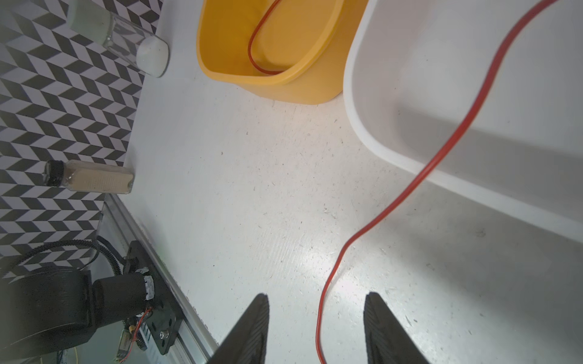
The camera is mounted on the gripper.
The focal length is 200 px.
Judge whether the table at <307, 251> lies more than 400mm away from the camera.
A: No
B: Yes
A

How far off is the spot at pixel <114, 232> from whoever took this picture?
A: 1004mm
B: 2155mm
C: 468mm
C

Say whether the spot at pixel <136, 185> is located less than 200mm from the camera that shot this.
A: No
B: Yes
A

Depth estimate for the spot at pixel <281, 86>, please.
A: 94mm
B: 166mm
B

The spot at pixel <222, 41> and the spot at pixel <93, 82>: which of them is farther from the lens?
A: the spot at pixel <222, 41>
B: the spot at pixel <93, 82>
B

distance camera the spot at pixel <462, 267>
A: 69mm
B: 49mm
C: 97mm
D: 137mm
D

